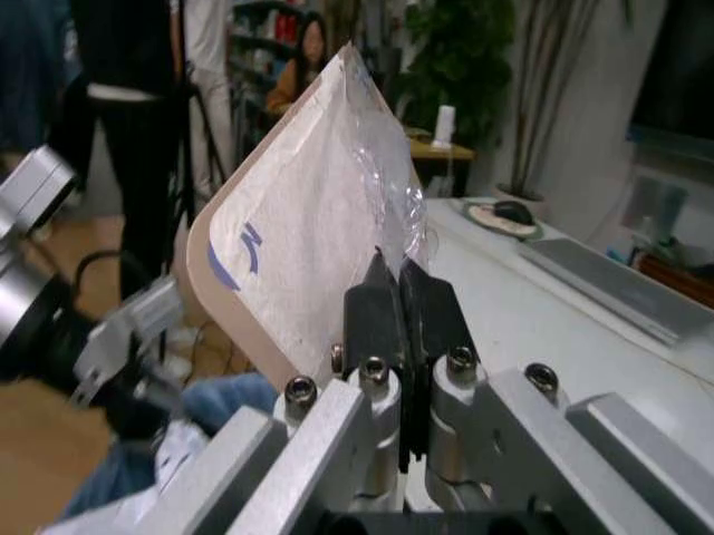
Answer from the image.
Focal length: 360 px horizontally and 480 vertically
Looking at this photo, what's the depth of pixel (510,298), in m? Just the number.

0.640

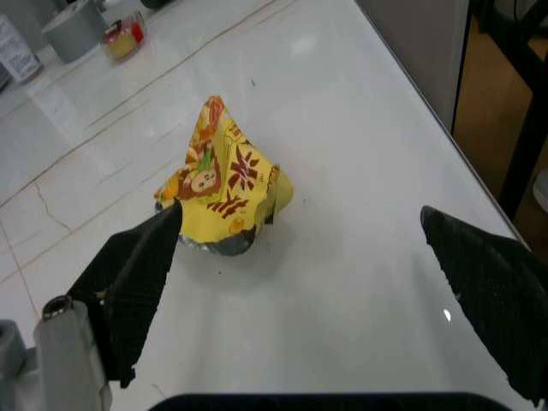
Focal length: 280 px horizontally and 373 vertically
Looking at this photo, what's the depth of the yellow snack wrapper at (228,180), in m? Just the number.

0.163

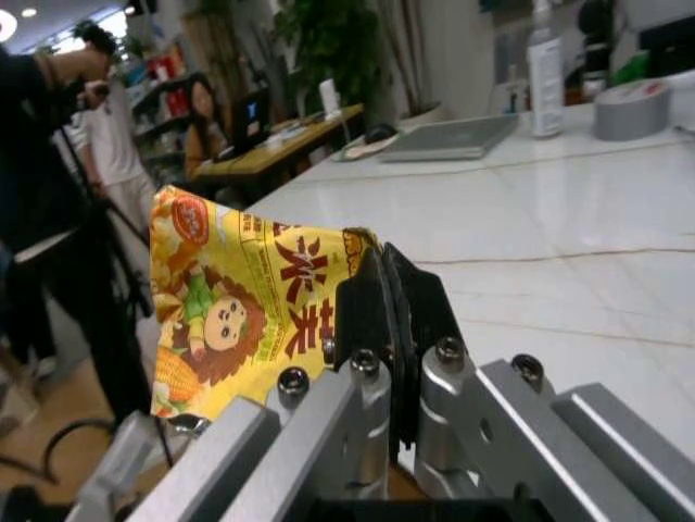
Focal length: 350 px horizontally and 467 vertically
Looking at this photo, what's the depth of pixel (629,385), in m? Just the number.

0.278

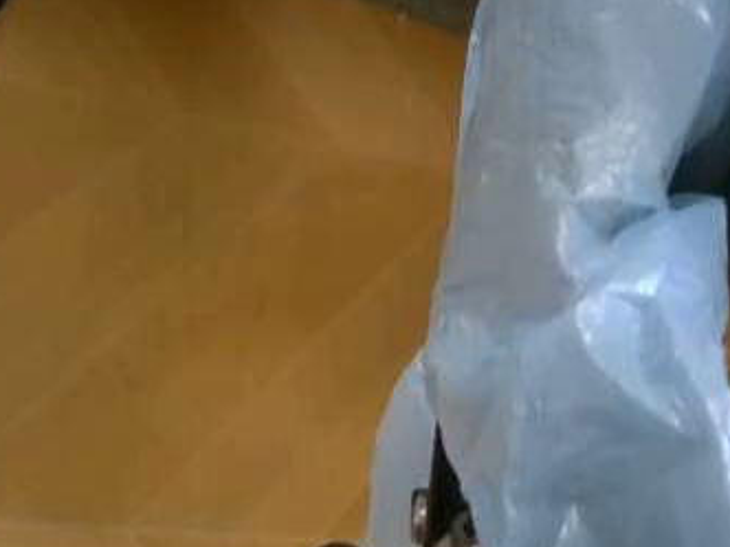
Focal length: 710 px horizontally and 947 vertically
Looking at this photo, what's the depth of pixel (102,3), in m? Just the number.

1.008

